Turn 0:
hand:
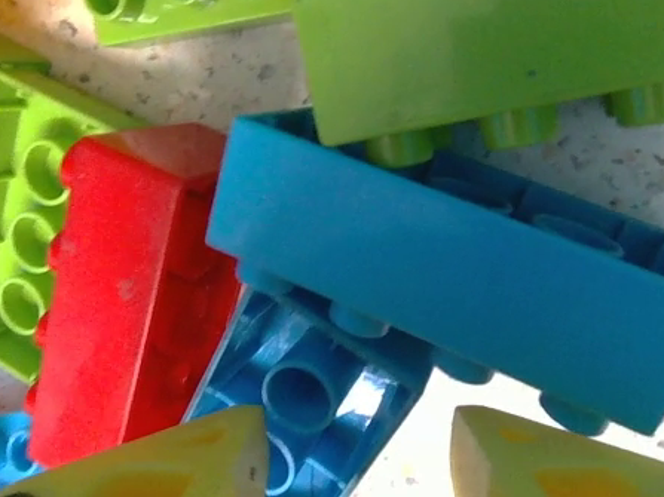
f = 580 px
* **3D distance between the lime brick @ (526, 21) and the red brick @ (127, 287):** 3 inches
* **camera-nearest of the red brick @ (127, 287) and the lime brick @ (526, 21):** the lime brick
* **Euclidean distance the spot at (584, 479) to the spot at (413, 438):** 2 inches
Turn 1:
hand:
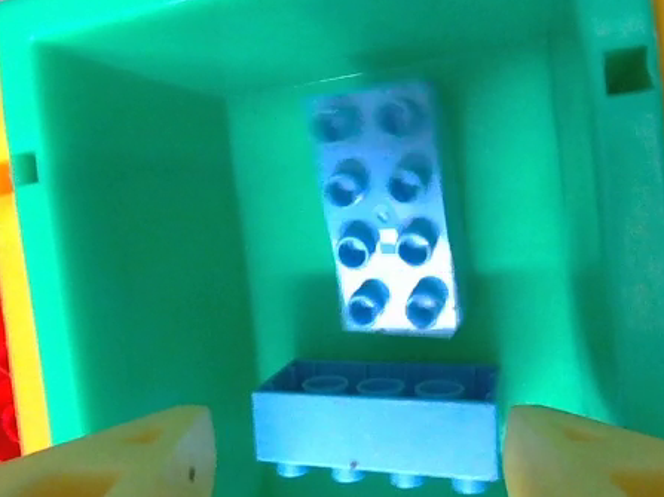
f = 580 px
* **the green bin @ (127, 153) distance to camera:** 5 inches
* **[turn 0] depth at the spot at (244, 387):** 4 inches
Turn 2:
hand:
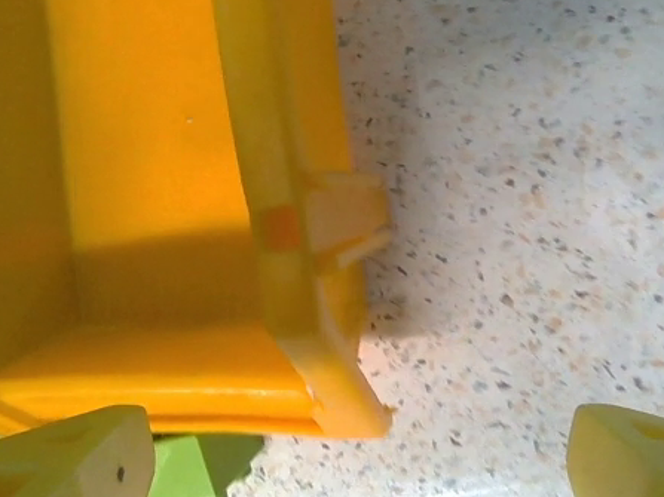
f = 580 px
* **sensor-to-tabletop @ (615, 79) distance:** 6 inches
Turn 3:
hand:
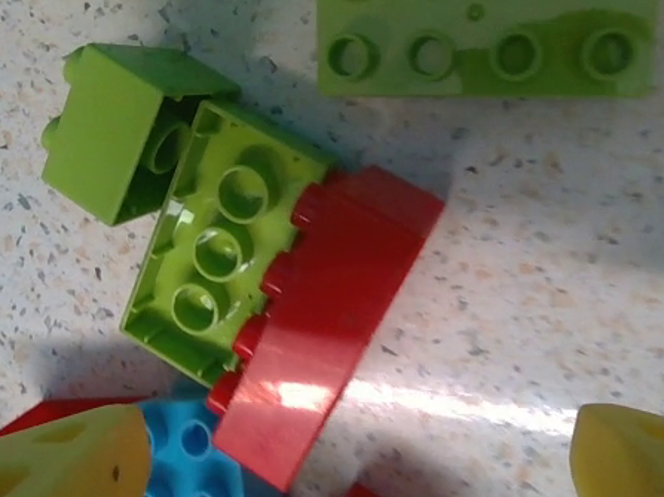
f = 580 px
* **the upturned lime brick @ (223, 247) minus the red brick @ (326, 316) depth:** 1 inch
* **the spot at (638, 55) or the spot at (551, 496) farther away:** the spot at (551, 496)
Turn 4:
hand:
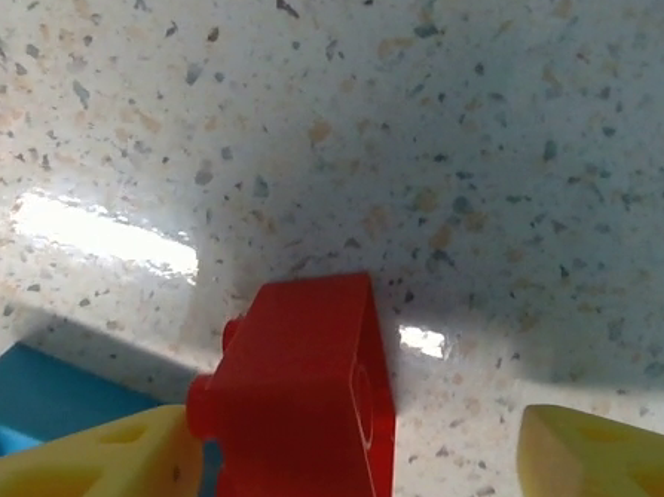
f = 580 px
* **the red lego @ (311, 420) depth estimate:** 3 inches
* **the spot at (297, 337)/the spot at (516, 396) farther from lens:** the spot at (516, 396)
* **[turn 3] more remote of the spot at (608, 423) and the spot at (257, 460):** the spot at (257, 460)
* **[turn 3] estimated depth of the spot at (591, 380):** 5 inches
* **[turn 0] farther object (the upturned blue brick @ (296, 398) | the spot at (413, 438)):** the spot at (413, 438)
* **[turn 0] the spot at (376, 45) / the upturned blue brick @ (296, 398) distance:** 2 inches
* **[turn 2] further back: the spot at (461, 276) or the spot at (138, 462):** the spot at (461, 276)
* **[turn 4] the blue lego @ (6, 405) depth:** 4 inches
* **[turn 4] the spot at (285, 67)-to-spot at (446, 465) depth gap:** 1 inch
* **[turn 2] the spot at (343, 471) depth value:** 7 inches
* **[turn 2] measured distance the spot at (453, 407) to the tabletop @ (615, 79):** 4 inches
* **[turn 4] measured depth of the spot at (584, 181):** 3 inches
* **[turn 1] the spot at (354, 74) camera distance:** 7 inches
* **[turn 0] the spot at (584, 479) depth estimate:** 3 inches
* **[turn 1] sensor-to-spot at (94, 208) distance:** 5 inches
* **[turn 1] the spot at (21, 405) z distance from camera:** 5 inches
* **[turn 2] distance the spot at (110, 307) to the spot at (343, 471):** 4 inches
